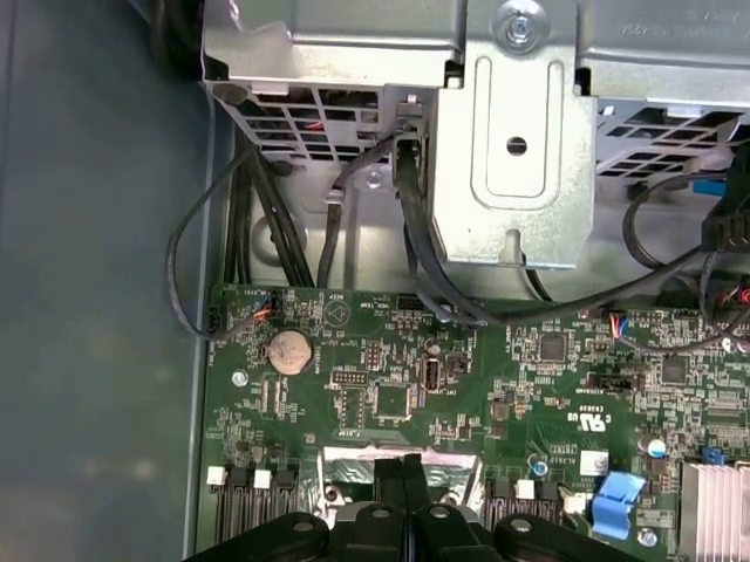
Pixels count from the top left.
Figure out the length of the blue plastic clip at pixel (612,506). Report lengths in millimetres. 30
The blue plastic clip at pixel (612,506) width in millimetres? 17
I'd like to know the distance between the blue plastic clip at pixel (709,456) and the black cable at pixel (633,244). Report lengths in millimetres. 104
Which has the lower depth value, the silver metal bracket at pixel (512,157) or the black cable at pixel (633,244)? silver metal bracket
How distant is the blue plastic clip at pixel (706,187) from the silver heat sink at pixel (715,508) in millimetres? 145
